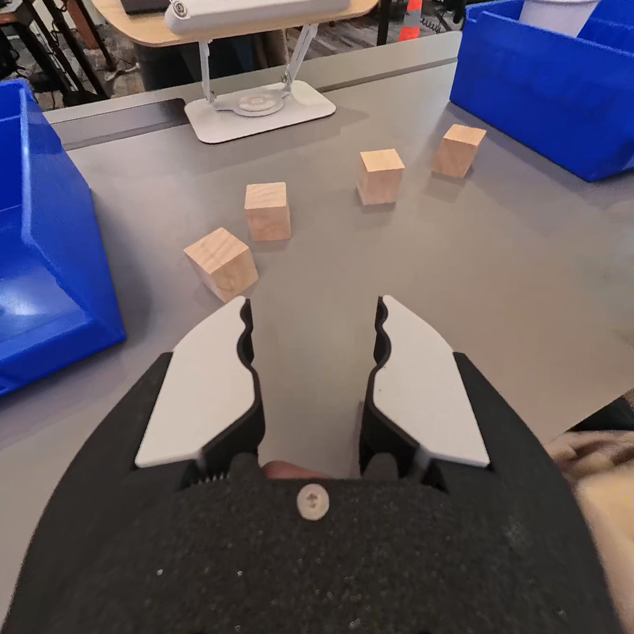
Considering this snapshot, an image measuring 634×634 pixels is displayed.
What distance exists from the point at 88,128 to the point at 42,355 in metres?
0.470

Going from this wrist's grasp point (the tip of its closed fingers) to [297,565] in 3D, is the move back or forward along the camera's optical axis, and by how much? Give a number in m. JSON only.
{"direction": "back", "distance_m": 0.102}

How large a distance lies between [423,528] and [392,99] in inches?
23.09

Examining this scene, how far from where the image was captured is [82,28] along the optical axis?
289.4 cm

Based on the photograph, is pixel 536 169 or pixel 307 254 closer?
pixel 307 254

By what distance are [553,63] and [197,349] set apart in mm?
461

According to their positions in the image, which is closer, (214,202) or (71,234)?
(71,234)

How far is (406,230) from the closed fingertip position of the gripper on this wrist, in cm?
18.1

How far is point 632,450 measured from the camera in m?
0.235

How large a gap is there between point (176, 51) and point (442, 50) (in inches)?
36.63

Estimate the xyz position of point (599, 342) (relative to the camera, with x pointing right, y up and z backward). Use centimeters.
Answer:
(21.3, -1.9, -20.0)

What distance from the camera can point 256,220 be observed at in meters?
0.253

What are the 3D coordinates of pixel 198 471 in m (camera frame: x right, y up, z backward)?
(-0.027, -0.036, -0.062)

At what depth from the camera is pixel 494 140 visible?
366 mm

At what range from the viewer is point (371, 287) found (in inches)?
9.35

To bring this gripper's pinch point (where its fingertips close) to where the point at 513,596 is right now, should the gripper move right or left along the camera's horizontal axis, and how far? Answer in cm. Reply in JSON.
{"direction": "right", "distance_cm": 3.0}

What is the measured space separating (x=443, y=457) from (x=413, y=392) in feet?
0.061

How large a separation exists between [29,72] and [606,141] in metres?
3.670

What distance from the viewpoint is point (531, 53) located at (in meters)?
0.306

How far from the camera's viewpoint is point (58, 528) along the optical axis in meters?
0.049

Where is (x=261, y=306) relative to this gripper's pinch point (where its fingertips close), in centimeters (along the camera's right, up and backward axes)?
(-4.7, -0.1, -8.7)

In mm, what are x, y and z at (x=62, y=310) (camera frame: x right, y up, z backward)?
(-224, 6, -234)

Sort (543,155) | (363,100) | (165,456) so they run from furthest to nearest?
1. (363,100)
2. (543,155)
3. (165,456)

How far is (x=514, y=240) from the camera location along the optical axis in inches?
10.29

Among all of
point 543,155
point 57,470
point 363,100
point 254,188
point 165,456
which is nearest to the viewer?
point 165,456

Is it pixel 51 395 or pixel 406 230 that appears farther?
pixel 406 230

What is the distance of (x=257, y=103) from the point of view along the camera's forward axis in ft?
1.430
